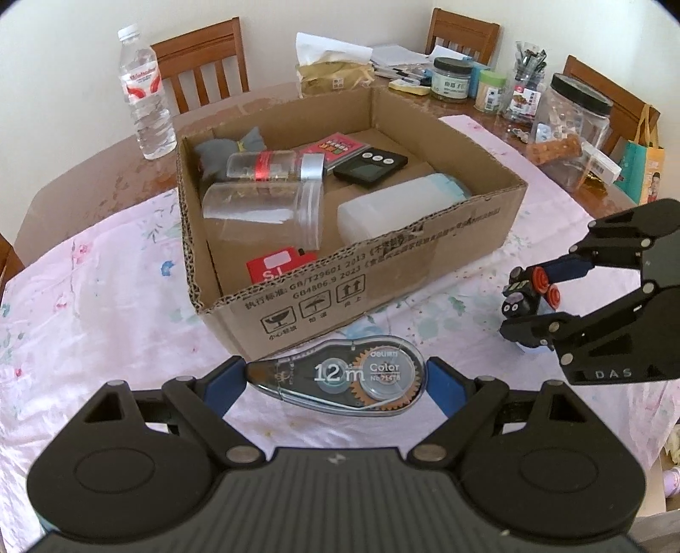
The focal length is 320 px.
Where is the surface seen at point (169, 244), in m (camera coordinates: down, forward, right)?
(-0.041, 0.286, -0.167)

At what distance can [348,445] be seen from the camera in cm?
18.0

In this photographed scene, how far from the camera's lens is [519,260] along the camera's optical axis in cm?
26.1

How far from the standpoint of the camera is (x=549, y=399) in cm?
7.2

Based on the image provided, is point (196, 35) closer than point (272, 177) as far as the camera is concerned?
No

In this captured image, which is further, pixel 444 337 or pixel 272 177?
pixel 272 177

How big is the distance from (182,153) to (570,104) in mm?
449

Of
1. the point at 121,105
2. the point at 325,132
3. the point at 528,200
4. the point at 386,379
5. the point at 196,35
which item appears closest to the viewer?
the point at 386,379

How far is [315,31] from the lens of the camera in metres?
0.990

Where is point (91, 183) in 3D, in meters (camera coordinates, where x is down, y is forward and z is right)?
(-0.168, 0.389, -0.405)

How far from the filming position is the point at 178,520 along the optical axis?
0.122ft

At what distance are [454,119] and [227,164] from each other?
363mm

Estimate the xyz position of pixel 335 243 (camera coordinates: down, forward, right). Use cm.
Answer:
(-3.4, 25.7, -0.1)

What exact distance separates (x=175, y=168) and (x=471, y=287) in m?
0.398

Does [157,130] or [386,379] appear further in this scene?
[157,130]

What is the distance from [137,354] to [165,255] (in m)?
0.107

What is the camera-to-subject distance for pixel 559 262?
0.181 m

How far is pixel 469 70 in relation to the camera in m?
0.433

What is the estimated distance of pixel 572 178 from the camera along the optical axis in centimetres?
31.8

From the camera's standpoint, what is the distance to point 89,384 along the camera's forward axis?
0.636 ft

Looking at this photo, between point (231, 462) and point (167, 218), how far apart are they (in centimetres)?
32.1

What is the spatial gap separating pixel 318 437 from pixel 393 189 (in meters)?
0.185

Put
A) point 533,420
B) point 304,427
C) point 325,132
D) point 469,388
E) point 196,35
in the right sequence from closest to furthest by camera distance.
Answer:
1. point 533,420
2. point 469,388
3. point 304,427
4. point 325,132
5. point 196,35
